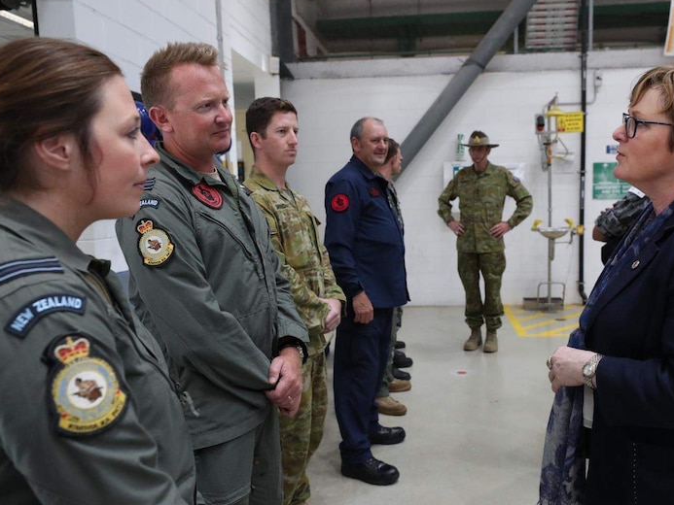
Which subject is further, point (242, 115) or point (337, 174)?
point (242, 115)

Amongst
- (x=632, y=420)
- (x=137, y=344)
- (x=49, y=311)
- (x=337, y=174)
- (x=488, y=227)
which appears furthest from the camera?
(x=488, y=227)

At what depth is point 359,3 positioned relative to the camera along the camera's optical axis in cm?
815

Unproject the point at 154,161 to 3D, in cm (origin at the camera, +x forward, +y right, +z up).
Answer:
(89, -29, 14)

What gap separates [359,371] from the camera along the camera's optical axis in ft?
9.02

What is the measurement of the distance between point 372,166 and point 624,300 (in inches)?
76.0

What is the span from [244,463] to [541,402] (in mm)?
2676

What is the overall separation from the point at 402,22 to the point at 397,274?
6.30 m

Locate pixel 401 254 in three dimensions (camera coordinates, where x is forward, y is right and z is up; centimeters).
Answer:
(302, 35, -1)

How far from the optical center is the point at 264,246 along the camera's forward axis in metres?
1.63

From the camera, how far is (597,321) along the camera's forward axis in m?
1.25

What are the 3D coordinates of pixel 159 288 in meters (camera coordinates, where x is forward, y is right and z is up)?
(1.33, -0.42, -0.09)

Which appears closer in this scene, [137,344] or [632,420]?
[137,344]

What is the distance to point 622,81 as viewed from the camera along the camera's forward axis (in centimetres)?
579

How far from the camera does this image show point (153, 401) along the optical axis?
2.83ft

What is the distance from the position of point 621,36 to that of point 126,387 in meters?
9.92

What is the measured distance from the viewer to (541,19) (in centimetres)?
599

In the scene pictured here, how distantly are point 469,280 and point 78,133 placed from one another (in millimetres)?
4364

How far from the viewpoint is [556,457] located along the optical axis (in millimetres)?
1433

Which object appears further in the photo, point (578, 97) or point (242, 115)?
point (242, 115)

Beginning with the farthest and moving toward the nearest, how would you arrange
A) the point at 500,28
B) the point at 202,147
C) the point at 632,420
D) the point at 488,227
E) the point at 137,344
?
the point at 500,28 → the point at 488,227 → the point at 202,147 → the point at 632,420 → the point at 137,344

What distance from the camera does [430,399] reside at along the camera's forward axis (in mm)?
3704

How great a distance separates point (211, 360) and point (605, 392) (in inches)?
35.6
